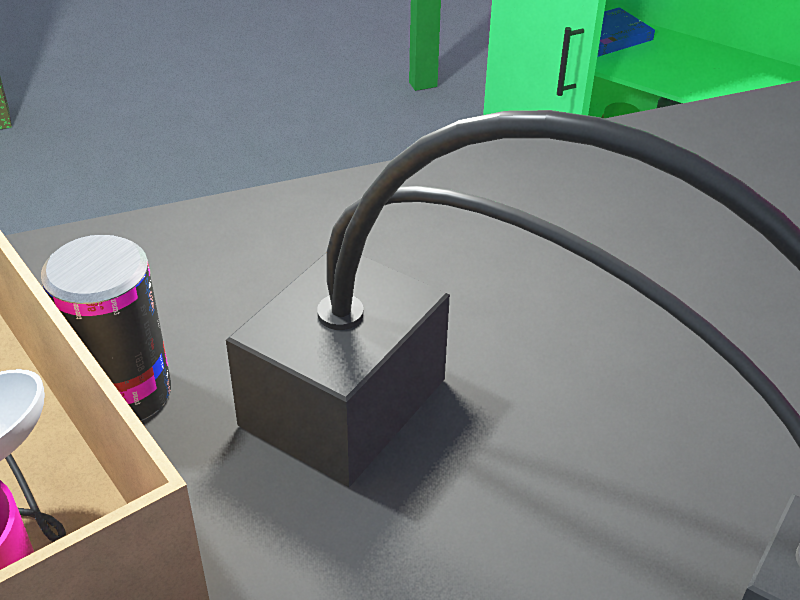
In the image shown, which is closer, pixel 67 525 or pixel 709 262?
pixel 67 525

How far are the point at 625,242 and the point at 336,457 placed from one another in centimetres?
34.6

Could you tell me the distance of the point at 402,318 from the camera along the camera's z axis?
0.676m

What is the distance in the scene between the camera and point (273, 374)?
0.653 m

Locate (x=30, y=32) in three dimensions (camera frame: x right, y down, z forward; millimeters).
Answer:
(-1080, -782, 3040)

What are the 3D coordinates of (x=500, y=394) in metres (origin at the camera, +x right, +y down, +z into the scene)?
(0.072, 0.068, 0.744)

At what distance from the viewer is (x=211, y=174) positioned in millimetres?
2520

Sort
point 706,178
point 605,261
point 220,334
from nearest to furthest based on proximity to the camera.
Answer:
point 706,178 → point 605,261 → point 220,334

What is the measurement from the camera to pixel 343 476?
26.55 inches

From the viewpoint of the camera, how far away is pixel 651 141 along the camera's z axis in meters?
0.458

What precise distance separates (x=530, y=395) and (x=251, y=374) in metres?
0.205

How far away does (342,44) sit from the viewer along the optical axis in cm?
301.1

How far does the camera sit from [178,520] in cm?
54.4

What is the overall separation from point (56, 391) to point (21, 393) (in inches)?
4.20

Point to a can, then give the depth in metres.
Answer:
(113, 314), 0.648 metres

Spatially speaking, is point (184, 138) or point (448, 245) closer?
point (448, 245)

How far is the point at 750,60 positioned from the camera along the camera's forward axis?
1.973m

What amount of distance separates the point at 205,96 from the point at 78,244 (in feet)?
7.215
